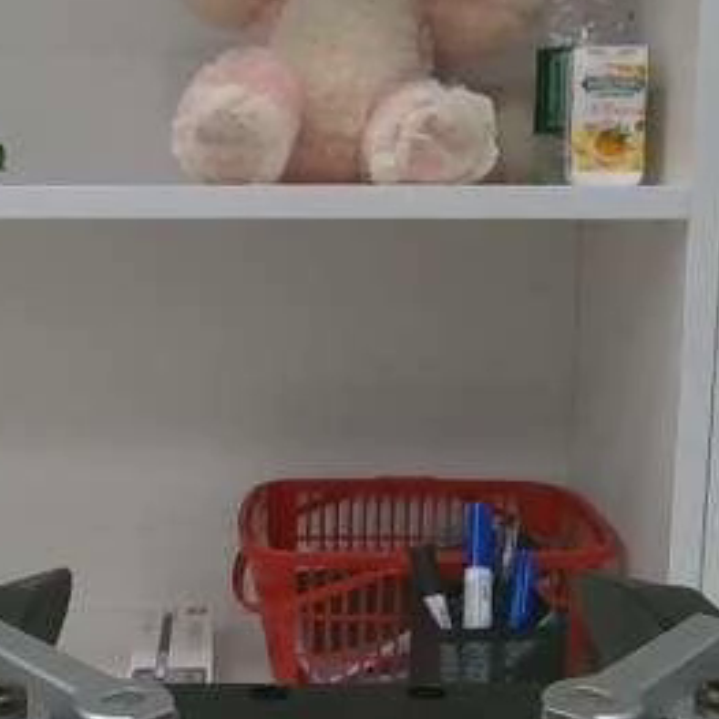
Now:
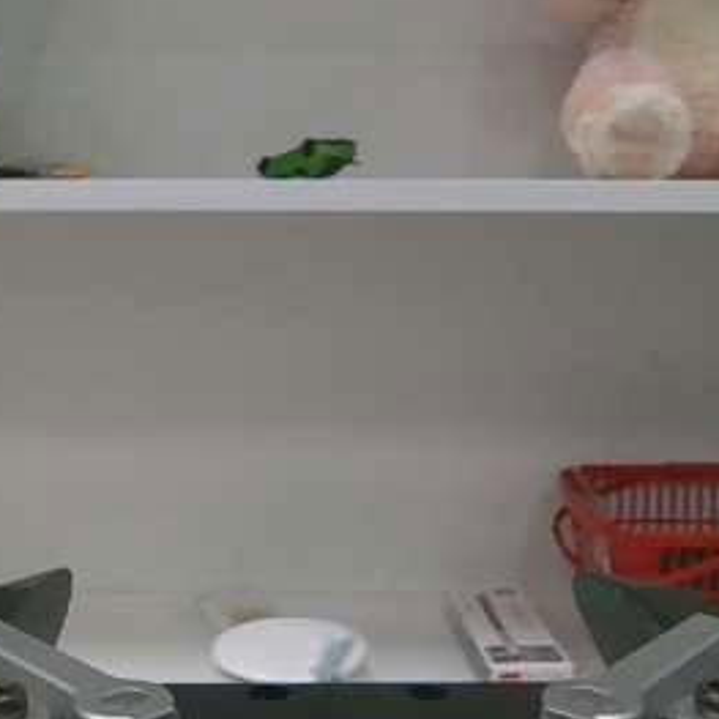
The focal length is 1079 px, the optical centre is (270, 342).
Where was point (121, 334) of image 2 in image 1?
out of view
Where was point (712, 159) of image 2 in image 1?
[346, 163]
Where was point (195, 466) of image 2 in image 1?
out of view
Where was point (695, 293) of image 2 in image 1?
[400, 301]
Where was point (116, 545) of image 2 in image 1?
out of view
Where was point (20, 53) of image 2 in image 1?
out of view
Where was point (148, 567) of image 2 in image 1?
out of view
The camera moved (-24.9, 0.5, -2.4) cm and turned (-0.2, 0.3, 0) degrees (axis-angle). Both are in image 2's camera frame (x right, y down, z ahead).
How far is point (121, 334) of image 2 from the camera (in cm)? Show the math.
Match in image 1: out of view, so can't triangulate
Depth ≈ 89.1 cm
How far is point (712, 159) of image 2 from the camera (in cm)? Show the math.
Match in image 1: (346, 163)
Lens distortion: small
Corrected for the turn = (346, 163) rotated by (0.2, -0.3, 0) degrees = (340, 159)
Parallax in x = 340 - 712 = -372 px
Pixels from centre = 340 - 270 = 70 px
Depth = (focal length * move right - pixels from centre * move ahead) / parallax = (1079 * (-24.9) - 70 * (-2.4)) / (-372) = (-26867.1 - (-168)) / (-372) = -26699.1 / (-372) = 71.8 cm
